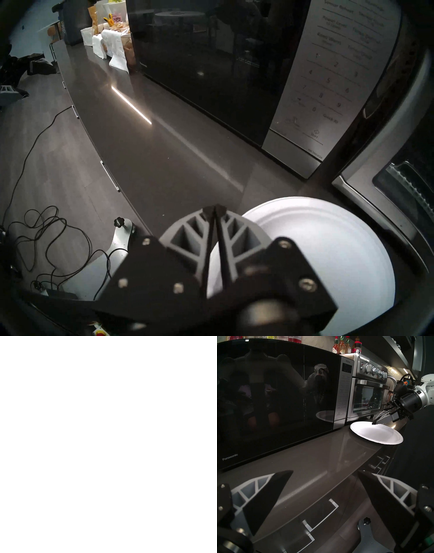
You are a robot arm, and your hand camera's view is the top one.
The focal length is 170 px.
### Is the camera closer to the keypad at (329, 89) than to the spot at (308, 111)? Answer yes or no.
yes

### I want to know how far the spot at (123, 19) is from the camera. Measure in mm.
It's about 650 millimeters away.

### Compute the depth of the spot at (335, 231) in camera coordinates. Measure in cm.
19.1 centimeters.

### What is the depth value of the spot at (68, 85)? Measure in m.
Estimated at 0.423 meters.

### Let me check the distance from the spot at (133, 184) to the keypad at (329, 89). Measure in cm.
I get 26.7 centimeters.

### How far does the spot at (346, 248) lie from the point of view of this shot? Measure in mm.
Estimated at 180 millimeters.

